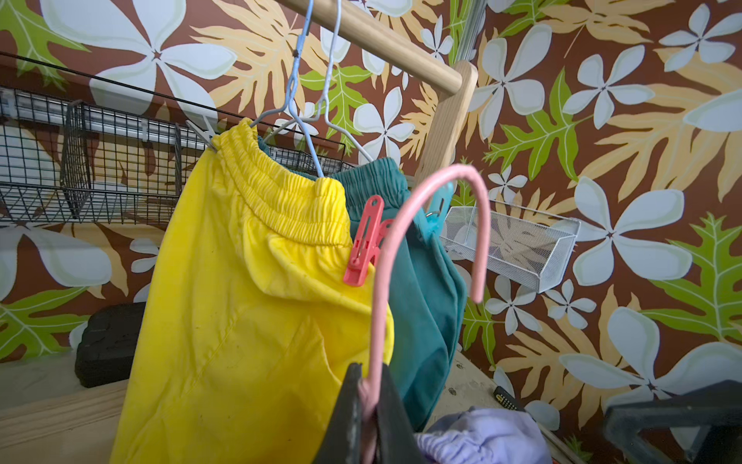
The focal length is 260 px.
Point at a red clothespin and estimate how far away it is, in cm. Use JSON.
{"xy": [372, 229], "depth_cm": 16.2}
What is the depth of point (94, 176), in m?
0.420
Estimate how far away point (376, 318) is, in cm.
6.9
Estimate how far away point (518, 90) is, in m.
0.684
